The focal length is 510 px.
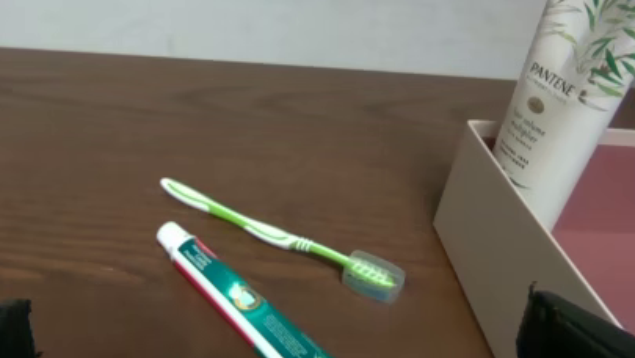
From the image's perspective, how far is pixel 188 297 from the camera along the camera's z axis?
31.0 centimetres

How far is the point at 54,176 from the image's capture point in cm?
37.9

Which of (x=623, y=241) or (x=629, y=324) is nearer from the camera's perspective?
(x=629, y=324)

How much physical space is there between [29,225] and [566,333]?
34.8 cm

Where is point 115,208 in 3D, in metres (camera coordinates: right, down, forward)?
(-0.148, 0.021, 0.363)

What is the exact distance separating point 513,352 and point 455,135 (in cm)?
45.3

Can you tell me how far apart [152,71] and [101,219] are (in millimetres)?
249

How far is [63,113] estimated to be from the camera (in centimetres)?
45.4

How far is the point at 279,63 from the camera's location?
609mm

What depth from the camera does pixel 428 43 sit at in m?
0.621

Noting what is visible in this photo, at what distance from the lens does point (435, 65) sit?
25.22 inches

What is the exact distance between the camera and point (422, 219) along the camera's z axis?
1.340 ft

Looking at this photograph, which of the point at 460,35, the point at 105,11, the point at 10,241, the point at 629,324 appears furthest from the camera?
the point at 460,35

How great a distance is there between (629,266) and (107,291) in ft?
1.199

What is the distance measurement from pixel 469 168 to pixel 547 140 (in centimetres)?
5.9

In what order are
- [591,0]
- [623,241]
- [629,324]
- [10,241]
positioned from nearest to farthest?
[591,0] < [10,241] < [629,324] < [623,241]

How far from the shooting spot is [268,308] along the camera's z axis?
0.976ft

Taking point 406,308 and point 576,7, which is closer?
point 576,7

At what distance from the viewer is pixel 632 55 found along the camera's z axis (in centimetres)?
25.8

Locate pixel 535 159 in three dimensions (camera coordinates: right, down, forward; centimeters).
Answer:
(12.3, -1.2, 30.3)

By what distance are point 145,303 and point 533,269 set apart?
215mm

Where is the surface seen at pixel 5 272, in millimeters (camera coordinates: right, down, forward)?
(-193, 58, 300)

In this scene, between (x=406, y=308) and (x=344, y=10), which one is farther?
(x=344, y=10)
